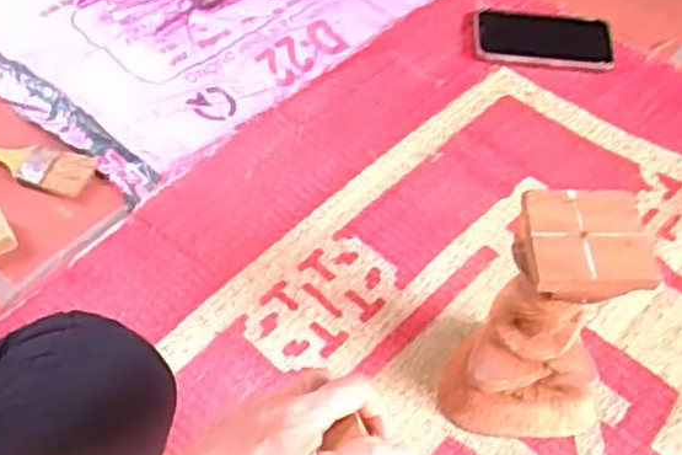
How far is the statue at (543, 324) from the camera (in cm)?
58.3
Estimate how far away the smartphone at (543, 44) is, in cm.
85.3
